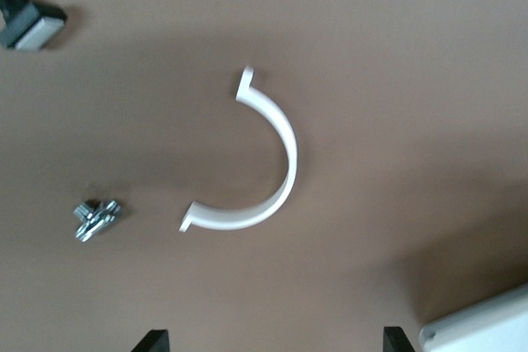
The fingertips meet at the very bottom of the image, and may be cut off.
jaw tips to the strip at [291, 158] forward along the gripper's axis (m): 0.227
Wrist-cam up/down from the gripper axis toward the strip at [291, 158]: up
